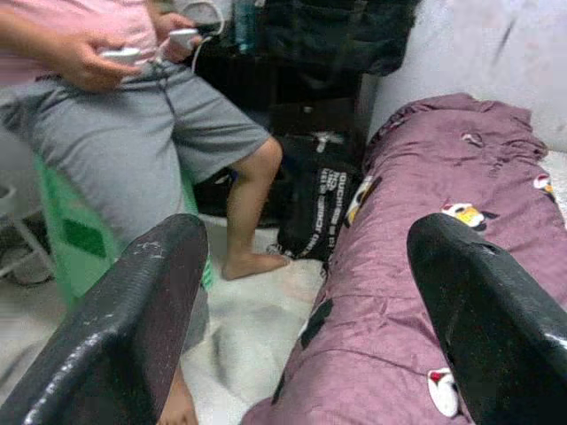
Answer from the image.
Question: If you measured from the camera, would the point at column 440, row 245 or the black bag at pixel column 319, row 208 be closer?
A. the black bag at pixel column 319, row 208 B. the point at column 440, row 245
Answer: B

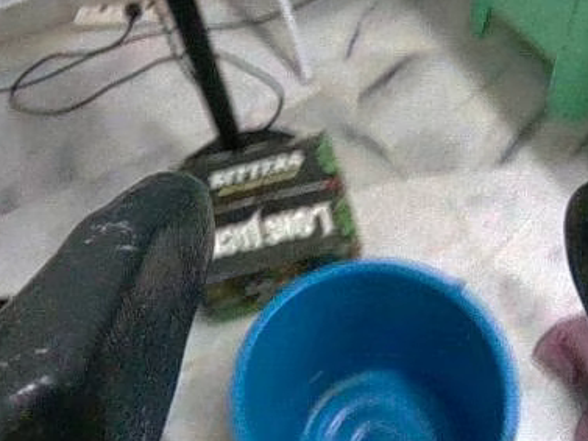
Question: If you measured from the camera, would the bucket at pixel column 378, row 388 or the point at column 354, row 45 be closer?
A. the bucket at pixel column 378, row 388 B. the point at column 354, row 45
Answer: A

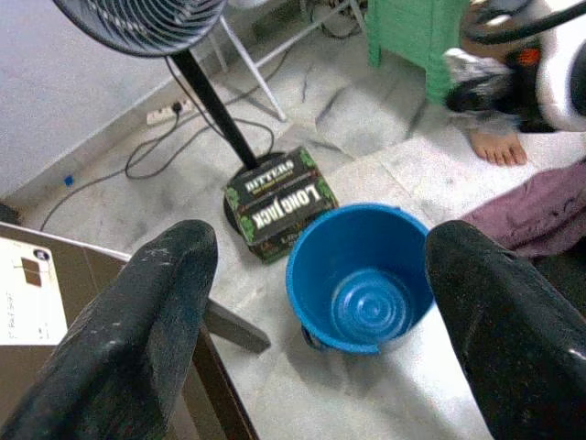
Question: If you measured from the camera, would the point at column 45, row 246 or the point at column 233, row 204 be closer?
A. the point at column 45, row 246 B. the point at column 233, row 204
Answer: A

